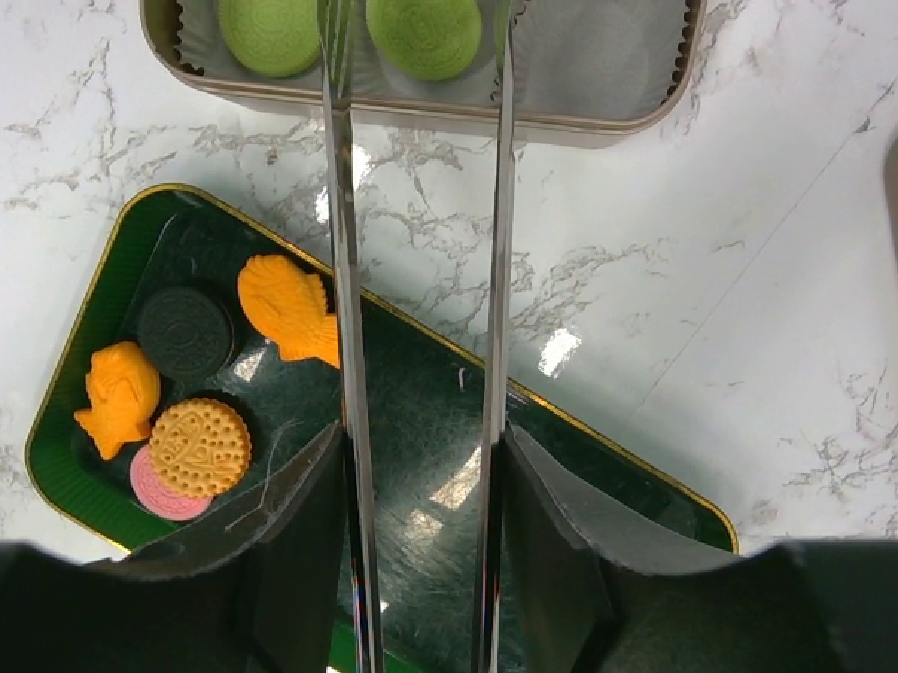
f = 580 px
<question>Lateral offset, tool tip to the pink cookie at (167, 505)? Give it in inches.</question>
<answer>Left 5.2 inches</answer>
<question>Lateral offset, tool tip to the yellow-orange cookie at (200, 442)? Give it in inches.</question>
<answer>Left 4.2 inches</answer>
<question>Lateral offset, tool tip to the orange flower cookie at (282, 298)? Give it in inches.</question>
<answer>Left 2.4 inches</answer>
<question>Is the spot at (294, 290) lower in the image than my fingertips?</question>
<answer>No</answer>
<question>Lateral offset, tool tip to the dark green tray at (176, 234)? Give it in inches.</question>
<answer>Left 4.5 inches</answer>
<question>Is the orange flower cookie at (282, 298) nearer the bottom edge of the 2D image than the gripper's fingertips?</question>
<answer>No</answer>
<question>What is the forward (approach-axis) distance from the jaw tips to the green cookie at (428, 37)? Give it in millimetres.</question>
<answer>156 millimetres</answer>
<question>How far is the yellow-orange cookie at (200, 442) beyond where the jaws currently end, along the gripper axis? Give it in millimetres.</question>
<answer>69 millimetres</answer>
